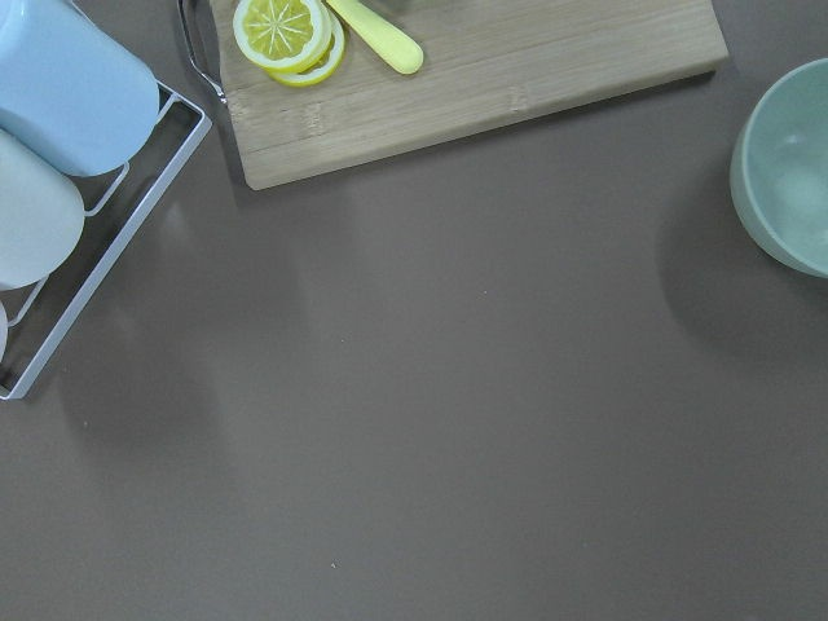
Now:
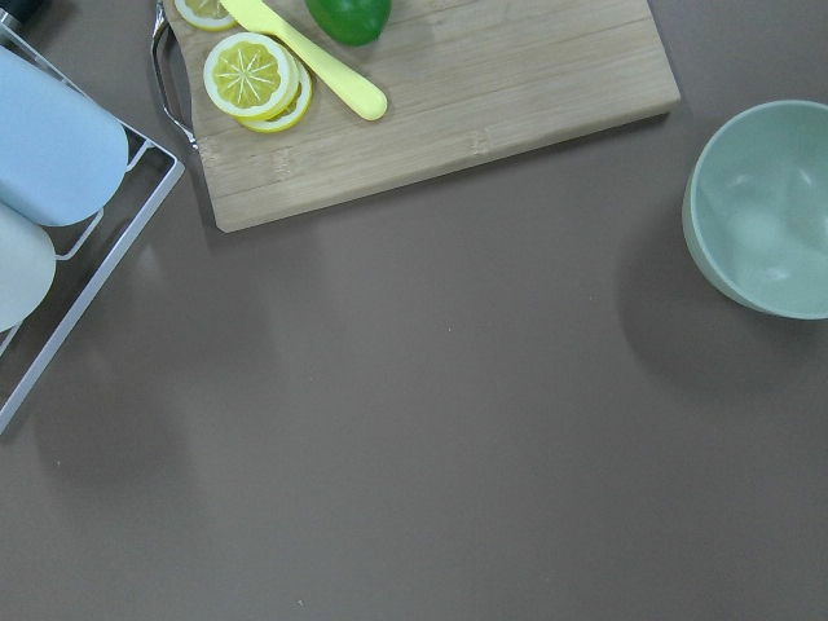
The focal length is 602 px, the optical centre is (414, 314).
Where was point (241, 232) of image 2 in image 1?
[271, 189]
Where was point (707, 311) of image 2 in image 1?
[751, 276]
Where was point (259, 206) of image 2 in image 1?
[290, 162]
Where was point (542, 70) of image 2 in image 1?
[585, 23]
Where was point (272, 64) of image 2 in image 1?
[304, 14]
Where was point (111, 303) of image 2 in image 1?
[138, 262]
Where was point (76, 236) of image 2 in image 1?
[102, 191]
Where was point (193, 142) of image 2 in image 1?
[221, 96]
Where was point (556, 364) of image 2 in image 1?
[595, 329]
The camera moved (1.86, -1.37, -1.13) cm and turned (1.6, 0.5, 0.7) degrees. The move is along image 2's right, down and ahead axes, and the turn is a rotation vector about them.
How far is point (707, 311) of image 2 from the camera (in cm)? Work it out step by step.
In image 1: (751, 276)
Lens distortion: small
Without the rotation = (751, 276) rotated by (-1.6, -0.5, -0.7) degrees = (743, 289)
Disparity in x = 743 − 707 = 36 px
Pixels from centre = 743 − 414 = 329 px
Depth = (focal length × move right − pixels from centre × move ahead) / disparity = (602 × 1.86 − 329 × (-1.13)) / 36 = (1119.72 − (-371.77)) / 36 = 1491.49 / 36 = 41.4 cm
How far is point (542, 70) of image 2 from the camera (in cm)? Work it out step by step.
In image 1: (585, 23)
Lens distortion: small
Without the rotation = (585, 23) rotated by (-1.6, -0.5, -0.7) degrees = (574, 42)
Disparity in x = 574 − 542 = 32 px
Pixels from centre = 574 − 414 = 160 px
Depth = (focal length × move right − pixels from centre × move ahead) / disparity = (602 × 1.86 − 160 × (-1.13)) / 32 = (1119.72 − (-180.8)) / 32 = 1300.52 / 32 = 40.6 cm
